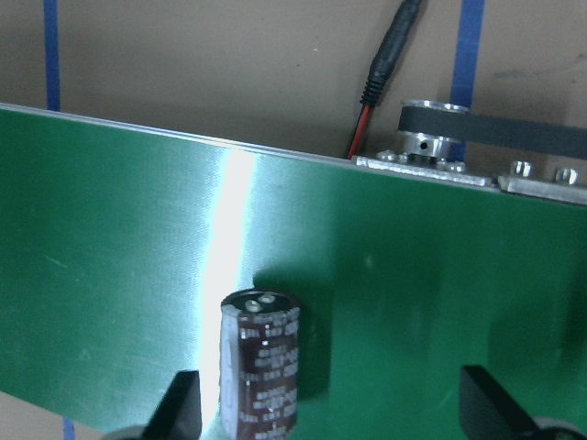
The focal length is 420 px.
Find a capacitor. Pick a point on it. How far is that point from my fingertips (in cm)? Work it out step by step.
Where the fingertips would meet: at (327, 376), depth ≈ 16.0 cm
Capacitor: at (260, 318), depth ≈ 14.7 cm
Ahead = object depth - fingertip depth = 14.7 - 16.0 = -1.3 cm
Right of the fingertips ≈ -2.4 cm
Down from the fingertips ≈ -2.5 cm
Total distance = sqrt(ahead^2 + right^2 + down^2) = sqrt((-1.3)^2 + (-2.4)^2 + (-2.5)^2) = 3.7 cm
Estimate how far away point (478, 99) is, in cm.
20.1
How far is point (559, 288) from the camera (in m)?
0.14
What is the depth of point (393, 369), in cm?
16.4
